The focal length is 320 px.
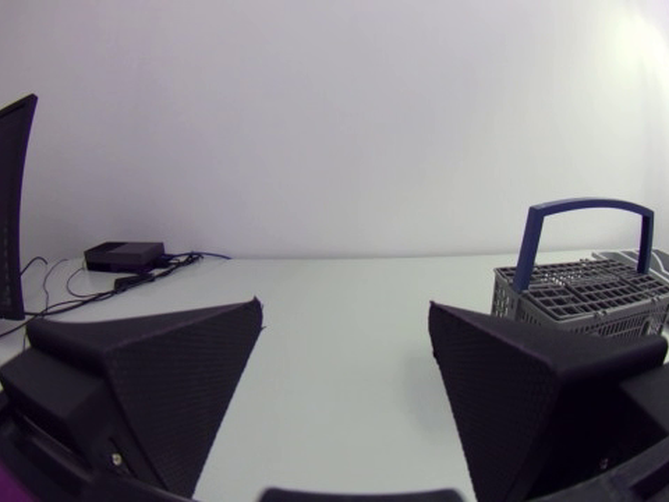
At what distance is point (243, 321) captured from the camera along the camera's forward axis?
9.4cm

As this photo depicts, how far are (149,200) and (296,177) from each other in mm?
451

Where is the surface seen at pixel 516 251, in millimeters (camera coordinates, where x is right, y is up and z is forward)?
(513, -9, 790)

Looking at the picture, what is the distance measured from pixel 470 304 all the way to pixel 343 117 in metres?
0.515

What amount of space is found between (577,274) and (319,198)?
60.4cm

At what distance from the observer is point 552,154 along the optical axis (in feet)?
2.303

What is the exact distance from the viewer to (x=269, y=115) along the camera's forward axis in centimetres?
72.4

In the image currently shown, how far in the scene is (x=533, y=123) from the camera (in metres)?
0.683

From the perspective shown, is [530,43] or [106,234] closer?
[530,43]

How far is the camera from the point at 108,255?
69.5 cm

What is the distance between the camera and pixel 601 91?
623 mm

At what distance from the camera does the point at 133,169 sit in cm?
78.1

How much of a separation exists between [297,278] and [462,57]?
2.239ft

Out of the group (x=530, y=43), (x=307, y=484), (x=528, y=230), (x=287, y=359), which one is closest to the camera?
(x=307, y=484)

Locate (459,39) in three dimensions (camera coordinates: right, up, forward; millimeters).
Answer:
(313, 541, 633)

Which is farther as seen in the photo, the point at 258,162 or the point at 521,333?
the point at 258,162

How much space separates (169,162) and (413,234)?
0.695 metres

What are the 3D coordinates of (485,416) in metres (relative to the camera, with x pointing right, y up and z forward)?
(0.035, -0.041, 0.062)

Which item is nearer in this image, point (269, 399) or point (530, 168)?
point (269, 399)

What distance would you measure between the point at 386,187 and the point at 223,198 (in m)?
0.425

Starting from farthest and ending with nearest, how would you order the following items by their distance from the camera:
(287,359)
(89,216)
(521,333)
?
(89,216)
(287,359)
(521,333)

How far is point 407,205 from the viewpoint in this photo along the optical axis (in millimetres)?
772

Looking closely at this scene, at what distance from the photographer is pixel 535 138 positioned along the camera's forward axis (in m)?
0.695
